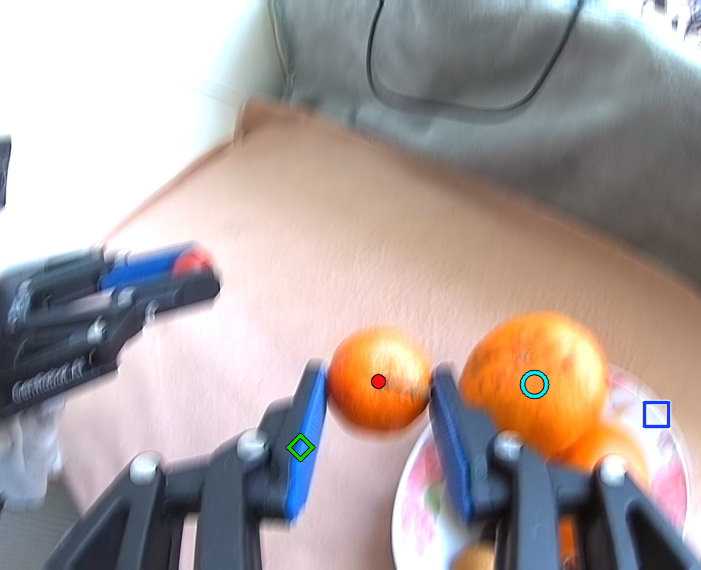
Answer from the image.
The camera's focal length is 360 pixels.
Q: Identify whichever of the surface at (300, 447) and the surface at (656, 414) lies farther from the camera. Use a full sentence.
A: In terms of distance to the camera, between the surface at (300, 447) and the surface at (656, 414) the larger belongs to the surface at (656, 414).
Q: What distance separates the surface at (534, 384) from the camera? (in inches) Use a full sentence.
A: The z-distance from the camera to the surface at (534, 384) is 5.0 in.
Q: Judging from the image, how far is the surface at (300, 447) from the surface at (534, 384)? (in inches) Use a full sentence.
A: The 3D distance between the surface at (300, 447) and the surface at (534, 384) comes to 3.8 in.
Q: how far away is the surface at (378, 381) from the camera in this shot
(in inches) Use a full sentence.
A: The camera sees the surface at (378, 381) at a depth of 4.3 in.
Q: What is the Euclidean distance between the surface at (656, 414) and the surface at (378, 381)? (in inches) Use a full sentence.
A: In the real scene, the surface at (656, 414) and the surface at (378, 381) are separated by 7.3 in, point to point.
